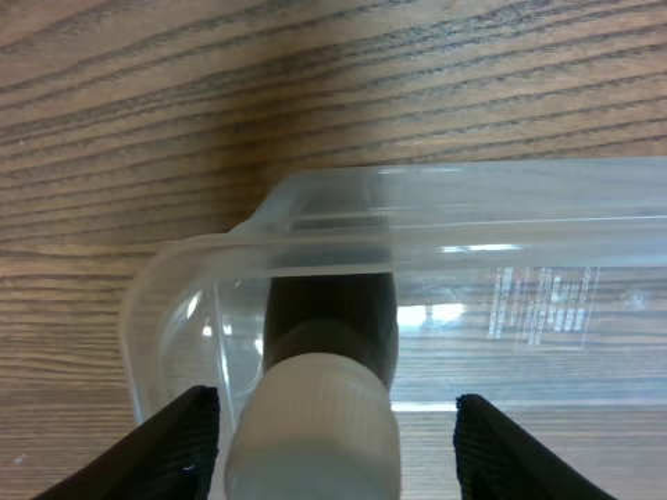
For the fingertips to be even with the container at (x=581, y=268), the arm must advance 0.09 m.
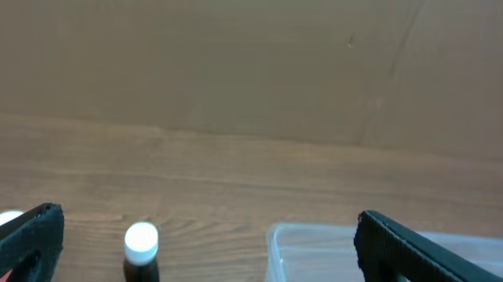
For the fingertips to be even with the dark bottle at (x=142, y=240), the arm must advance 0.12 m.
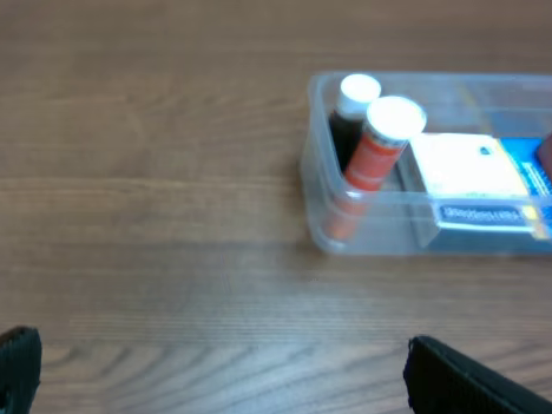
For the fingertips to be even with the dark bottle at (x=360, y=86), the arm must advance 0.22 m.
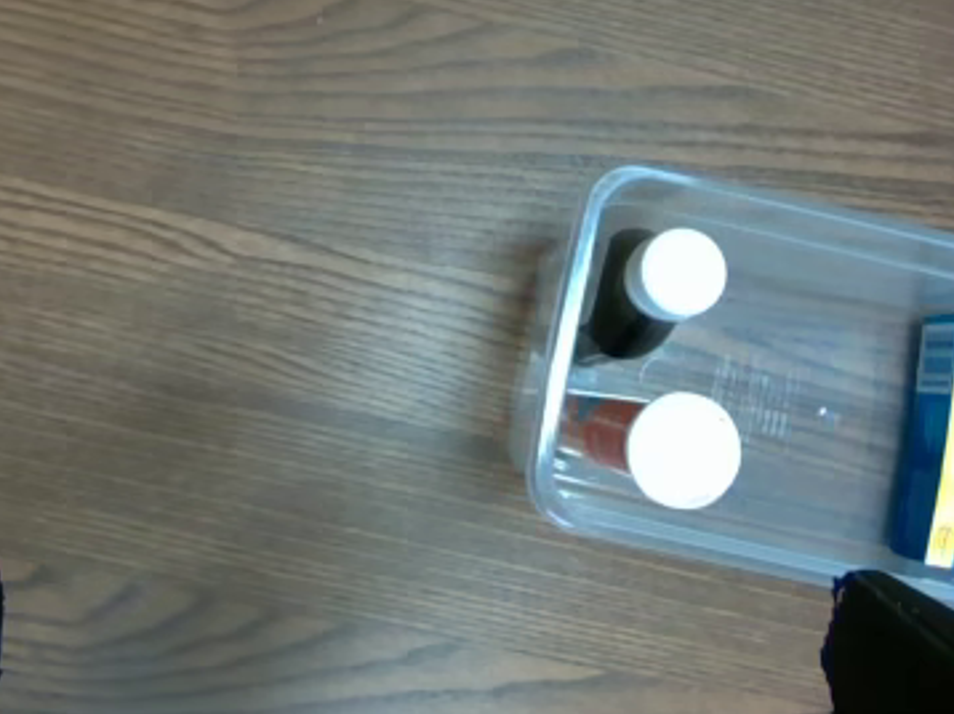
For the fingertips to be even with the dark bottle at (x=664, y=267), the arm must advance 0.19 m.
